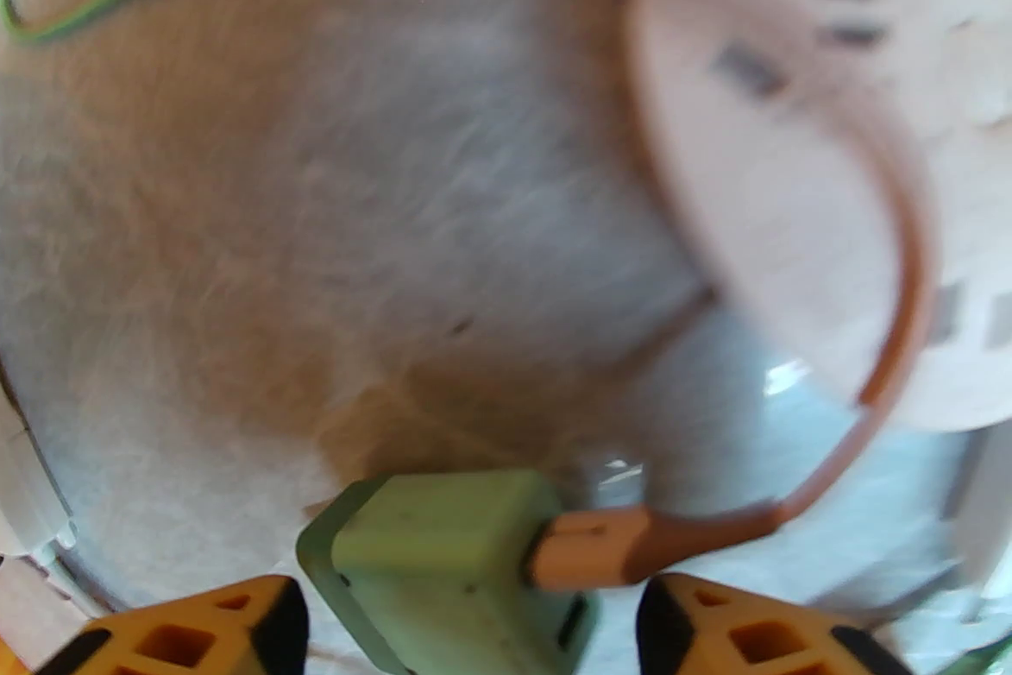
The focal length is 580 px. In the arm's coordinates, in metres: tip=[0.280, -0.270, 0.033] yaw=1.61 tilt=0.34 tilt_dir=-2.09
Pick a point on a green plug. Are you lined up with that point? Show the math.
Green plug: pixel (443, 580)
Going straight down, the gripper lands at: (424, 574)
Gap right in the image: about 0.005 m
Gap up in the image: about 0.009 m
Image right, in the arm's axes = (cos(yaw), sin(yaw)) = (cos(1.61), sin(1.61)) = (-0.039, 0.999)
Image up, in the arm's axes = (-sin(yaw), cos(yaw)) = (-0.999, -0.039)
Move = gap right * image right + gap up * image up = 0.005 * (-0.039, 0.999) + 0.009 * (-0.999, -0.039) = (-0.009, 0.005) m
Target = tip + move = (0.280, -0.270) + (-0.009, 0.005) = (0.271, -0.265) m
Distance to move = sqrt((-0.009)^2 + 0.005^2) = 0.010 m
Lined up (within 0.02 m)? 0.010 < 0.02, so yes
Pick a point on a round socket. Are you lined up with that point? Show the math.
Round socket: pixel (813, 105)
Going straight down, the gripper lands at: (424, 574)
Gap right in the image: about 0.047 m
Gap up in the image: about 0.077 m
Image right, in the arm's axes = (cos(yaw), sin(yaw)) = (cos(1.61), sin(1.61)) = (-0.039, 0.999)
Image up, in the arm's axes = (-sin(yaw), cos(yaw)) = (-0.999, -0.039)
Move = gap right * image right + gap up * image up = 0.047 * (-0.039, 0.999) + 0.077 * (-0.999, -0.039) = (-0.079, 0.044) m
Target = tip + move = (0.280, -0.270) + (-0.079, 0.044) = (0.201, -0.226) m
Distance to move = sqrt((-0.079)^2 + 0.044^2) = 0.090 m
Lined up (within 0.02 m)? 0.090 >= 0.02, so no
